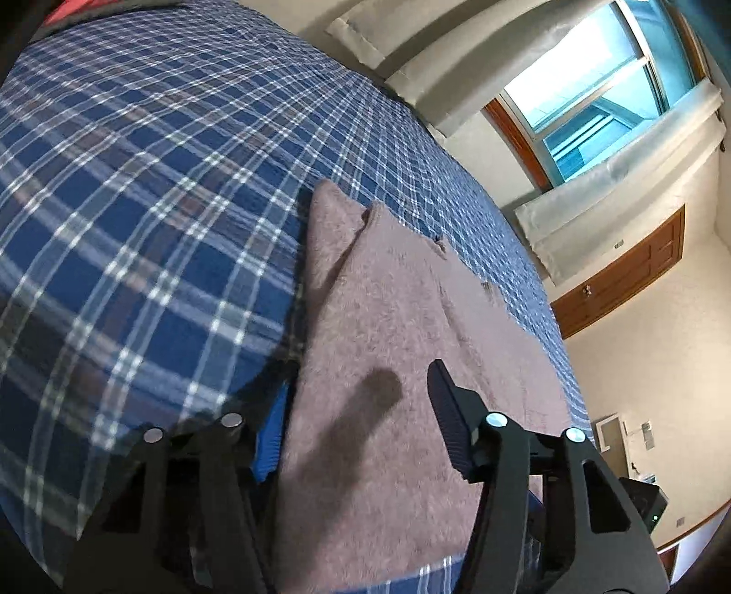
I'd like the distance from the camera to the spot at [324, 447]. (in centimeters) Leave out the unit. 9.4
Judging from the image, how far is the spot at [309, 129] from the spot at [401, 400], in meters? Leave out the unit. 0.276
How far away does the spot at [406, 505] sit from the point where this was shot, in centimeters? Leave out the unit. 10.1
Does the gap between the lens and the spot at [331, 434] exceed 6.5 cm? Yes
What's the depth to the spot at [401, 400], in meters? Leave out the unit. 0.132
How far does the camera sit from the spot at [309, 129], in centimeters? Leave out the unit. 26.2
